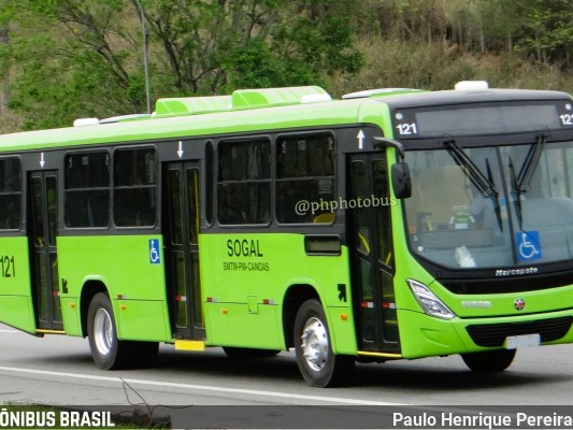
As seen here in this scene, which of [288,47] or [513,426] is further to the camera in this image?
[288,47]

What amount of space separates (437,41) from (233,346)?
42.5m

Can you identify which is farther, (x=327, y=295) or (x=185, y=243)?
(x=185, y=243)

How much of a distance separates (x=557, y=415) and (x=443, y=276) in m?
2.26

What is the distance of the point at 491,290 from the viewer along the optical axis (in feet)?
44.2

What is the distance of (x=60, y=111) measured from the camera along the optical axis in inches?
1911

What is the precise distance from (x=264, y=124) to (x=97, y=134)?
3.93m

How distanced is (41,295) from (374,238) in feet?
24.6

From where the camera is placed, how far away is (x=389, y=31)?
59.7 metres

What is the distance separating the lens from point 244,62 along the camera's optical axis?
47025mm

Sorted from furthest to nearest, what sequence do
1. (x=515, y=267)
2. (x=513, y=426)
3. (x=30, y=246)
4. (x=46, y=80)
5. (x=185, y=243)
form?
(x=46, y=80), (x=30, y=246), (x=185, y=243), (x=515, y=267), (x=513, y=426)

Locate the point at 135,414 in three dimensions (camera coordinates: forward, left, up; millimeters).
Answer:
(11051, 1131, -1499)

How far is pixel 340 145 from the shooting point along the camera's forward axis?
47.4 ft

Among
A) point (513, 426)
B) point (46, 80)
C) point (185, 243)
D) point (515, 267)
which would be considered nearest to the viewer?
point (513, 426)

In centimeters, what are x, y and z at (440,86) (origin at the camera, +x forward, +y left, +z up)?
(5439, -570, 476)

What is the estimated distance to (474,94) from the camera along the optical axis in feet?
46.7

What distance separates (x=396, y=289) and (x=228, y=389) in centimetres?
258

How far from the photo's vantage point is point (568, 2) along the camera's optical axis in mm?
51977

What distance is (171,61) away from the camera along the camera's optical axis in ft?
163

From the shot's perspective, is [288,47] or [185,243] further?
[288,47]

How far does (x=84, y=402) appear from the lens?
1459 cm

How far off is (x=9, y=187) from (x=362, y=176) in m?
8.10

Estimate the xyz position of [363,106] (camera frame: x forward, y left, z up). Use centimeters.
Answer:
(1420, -75, 105)
